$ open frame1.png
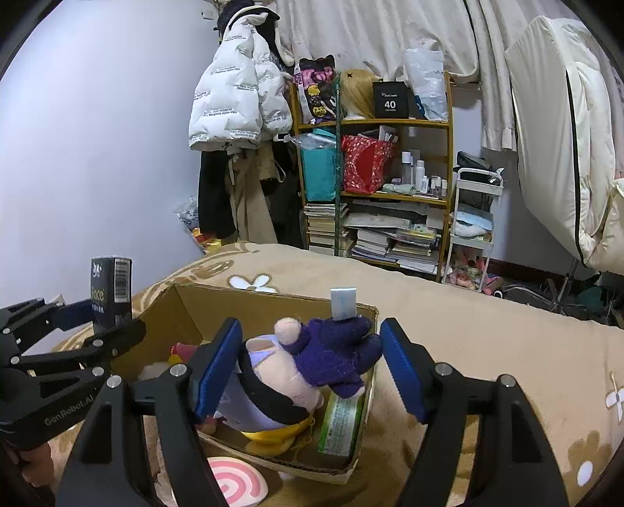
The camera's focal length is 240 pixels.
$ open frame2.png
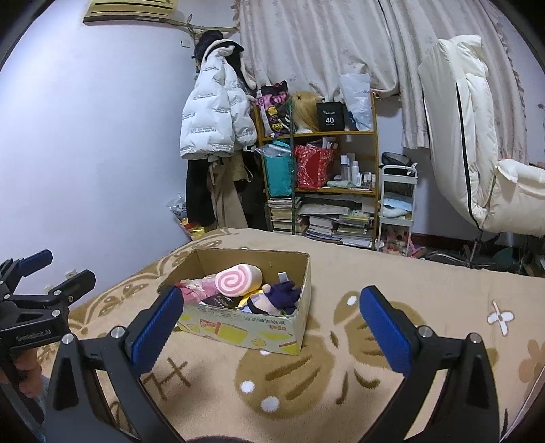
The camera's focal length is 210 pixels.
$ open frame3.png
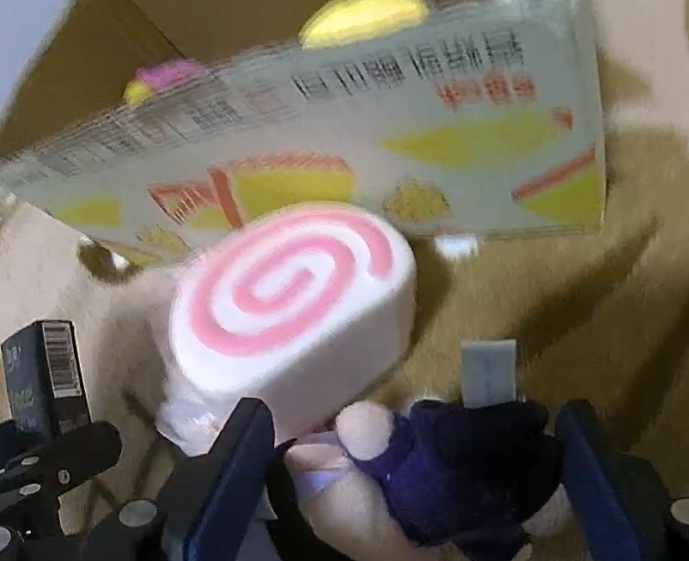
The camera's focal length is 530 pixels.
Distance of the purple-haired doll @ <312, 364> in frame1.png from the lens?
It's about 9.6 cm away.
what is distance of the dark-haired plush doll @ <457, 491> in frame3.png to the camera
I'd say 9.4 cm.
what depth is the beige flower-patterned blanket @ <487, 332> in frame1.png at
It's about 28.0 cm away.
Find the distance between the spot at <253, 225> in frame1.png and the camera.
I'd estimate 120.9 cm.
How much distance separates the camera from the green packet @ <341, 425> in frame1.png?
Looks like 15.9 cm.
